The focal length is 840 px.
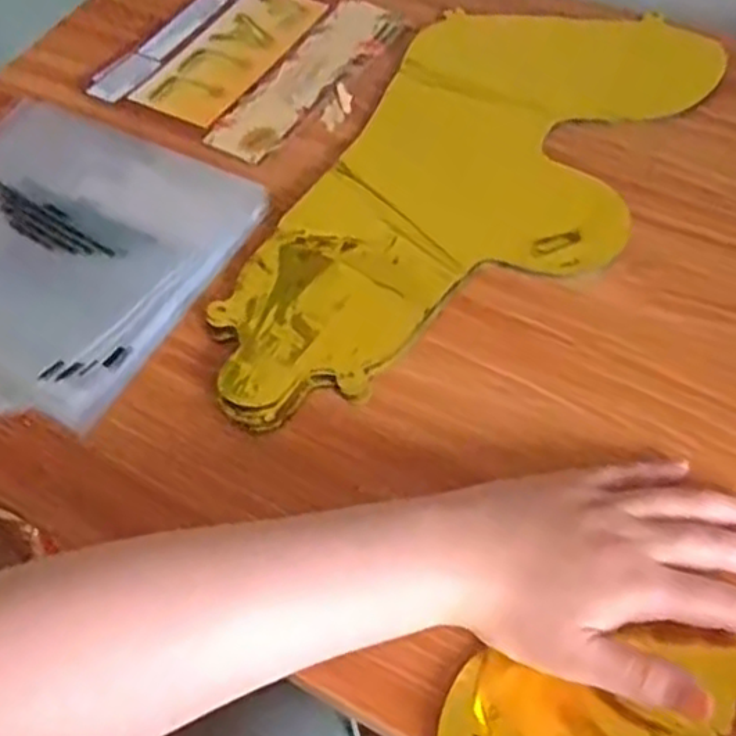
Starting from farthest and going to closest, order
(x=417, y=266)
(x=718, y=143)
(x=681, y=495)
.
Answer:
(x=718, y=143) → (x=417, y=266) → (x=681, y=495)

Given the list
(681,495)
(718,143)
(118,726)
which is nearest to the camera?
(118,726)

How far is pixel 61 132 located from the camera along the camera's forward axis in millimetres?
577

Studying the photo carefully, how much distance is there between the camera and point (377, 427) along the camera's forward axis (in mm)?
458

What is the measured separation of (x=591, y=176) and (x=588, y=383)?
0.161 metres

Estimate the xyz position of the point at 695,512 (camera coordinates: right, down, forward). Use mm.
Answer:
(153, 68, 397)

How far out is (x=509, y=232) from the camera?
52.7 cm

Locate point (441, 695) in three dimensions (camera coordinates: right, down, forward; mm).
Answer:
(33, 147, 377)

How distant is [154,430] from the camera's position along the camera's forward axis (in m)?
0.452

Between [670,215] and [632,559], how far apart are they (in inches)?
9.77

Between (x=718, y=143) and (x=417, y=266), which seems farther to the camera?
(x=718, y=143)

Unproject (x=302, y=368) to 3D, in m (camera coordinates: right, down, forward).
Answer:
(-0.037, 0.000, 0.474)

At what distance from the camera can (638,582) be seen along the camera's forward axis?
370mm

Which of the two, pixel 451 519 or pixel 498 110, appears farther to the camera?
pixel 498 110

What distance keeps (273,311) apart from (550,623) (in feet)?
0.772

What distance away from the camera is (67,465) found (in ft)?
1.448

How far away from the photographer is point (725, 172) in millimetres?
554

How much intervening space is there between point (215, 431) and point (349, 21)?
36.7cm

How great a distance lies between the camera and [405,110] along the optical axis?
589 mm

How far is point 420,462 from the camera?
452 mm

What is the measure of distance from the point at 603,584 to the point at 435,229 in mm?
248

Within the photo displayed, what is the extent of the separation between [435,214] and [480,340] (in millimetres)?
101

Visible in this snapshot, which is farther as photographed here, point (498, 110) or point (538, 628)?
point (498, 110)
